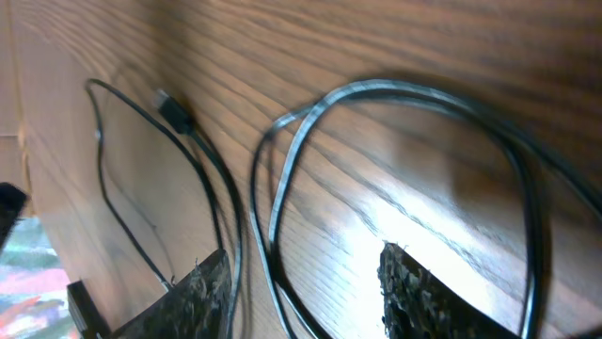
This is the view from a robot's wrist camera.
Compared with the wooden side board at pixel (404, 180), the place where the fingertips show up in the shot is lower.
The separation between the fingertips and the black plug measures 0.164 metres.
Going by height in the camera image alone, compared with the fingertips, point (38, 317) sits lower.
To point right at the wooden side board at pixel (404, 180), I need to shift 0.042 metres right and 0.016 metres up.
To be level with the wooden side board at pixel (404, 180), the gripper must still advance 0.037 metres.
